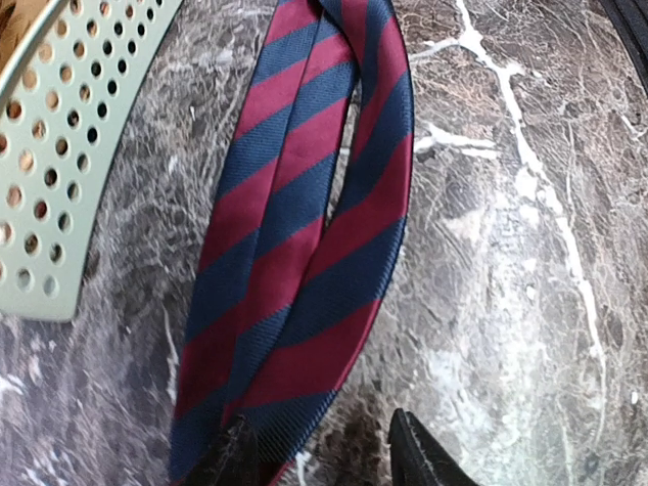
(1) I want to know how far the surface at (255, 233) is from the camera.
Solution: 0.133 meters.
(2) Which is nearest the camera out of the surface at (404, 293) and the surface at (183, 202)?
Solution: The surface at (404, 293).
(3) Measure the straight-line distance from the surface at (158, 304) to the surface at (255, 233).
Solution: 0.052 meters.
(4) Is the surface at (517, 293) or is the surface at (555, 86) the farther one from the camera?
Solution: The surface at (555, 86).
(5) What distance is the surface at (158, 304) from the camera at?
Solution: 0.135 meters.
